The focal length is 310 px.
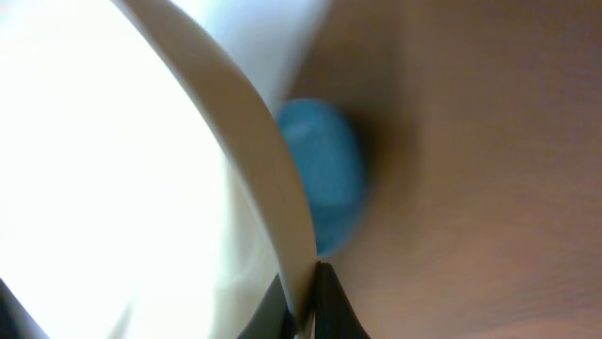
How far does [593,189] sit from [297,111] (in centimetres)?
26.4

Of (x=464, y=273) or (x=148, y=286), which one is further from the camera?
(x=464, y=273)

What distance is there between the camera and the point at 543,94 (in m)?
0.200

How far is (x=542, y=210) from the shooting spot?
0.206 m

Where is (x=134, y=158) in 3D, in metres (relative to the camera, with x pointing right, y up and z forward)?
(-0.083, 0.005, 0.153)

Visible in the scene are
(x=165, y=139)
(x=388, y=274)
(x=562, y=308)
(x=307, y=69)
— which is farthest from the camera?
(x=307, y=69)

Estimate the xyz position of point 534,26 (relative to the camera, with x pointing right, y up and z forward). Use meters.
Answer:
(0.157, 0.094, 0.200)

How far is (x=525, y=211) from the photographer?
8.41 inches

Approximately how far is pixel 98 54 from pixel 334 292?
13.9cm

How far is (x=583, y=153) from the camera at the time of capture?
0.615 feet

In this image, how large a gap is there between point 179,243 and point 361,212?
220 millimetres

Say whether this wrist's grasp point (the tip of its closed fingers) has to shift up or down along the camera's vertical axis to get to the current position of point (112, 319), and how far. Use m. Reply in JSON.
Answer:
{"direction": "down", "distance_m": 0.046}

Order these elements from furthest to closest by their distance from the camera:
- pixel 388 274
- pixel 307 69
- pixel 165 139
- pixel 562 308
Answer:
1. pixel 307 69
2. pixel 388 274
3. pixel 562 308
4. pixel 165 139

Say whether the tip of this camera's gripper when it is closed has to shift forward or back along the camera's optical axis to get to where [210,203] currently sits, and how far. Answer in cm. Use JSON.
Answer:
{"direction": "forward", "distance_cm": 5.8}

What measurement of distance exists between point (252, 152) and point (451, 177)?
0.736 feet

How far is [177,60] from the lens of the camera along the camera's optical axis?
6.8 cm

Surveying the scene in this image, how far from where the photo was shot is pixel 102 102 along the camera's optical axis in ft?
0.468

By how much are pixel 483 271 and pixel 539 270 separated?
3.8cm

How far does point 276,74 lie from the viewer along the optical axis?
1.432 ft

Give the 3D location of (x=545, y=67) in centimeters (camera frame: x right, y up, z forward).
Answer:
(16.2, 6.6, 19.8)

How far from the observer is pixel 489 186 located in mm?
231

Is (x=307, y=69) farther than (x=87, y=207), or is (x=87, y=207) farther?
(x=307, y=69)

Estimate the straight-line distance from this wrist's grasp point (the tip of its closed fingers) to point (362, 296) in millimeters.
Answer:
282

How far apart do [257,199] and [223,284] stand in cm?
10.4

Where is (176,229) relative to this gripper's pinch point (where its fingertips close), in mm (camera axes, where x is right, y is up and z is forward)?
(-63, 3, 63)

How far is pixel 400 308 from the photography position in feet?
1.005

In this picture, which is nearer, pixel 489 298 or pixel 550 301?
pixel 550 301
